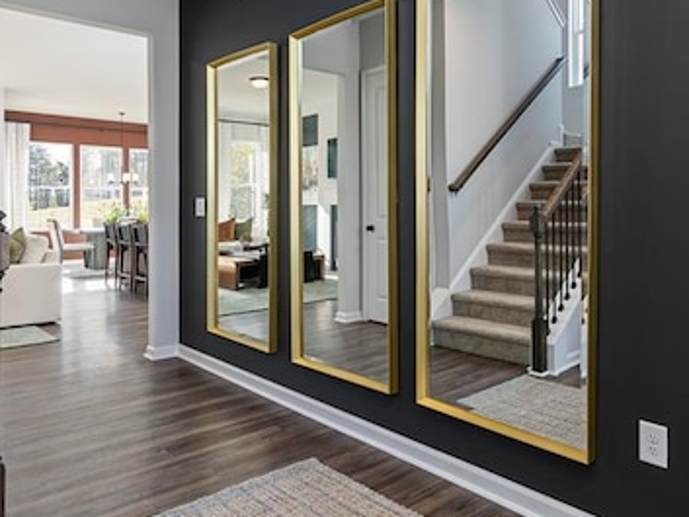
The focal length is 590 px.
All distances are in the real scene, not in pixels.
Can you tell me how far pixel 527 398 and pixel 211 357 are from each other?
2349mm

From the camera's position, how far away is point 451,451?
2369 millimetres

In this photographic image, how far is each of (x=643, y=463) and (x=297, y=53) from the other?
2.43 metres

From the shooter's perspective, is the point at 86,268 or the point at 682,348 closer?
the point at 682,348

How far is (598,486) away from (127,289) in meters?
6.58

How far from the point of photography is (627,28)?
1.69 meters

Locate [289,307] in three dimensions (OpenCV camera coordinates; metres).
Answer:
(-0.29, 0.25, 3.24)

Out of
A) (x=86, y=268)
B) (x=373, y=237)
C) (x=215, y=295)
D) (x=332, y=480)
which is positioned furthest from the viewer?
(x=86, y=268)

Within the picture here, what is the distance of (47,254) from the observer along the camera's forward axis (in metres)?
5.60

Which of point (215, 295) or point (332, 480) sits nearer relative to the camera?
point (332, 480)

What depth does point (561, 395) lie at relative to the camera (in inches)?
79.7

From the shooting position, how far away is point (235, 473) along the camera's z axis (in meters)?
2.48

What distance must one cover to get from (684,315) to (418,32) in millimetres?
1448

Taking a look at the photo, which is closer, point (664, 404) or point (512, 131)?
point (664, 404)

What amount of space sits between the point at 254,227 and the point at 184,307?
105 cm

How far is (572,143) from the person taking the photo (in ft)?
6.27

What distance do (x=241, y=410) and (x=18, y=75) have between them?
6504 millimetres

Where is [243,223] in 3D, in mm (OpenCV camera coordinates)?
(-619, -228, 3685)

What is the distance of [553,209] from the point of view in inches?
81.1

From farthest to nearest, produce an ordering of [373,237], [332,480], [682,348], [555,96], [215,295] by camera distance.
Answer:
[215,295], [373,237], [332,480], [555,96], [682,348]

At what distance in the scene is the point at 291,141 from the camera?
10.4ft

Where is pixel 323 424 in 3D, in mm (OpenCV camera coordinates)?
(-97, 795, 2981)

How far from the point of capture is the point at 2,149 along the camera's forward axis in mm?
8592
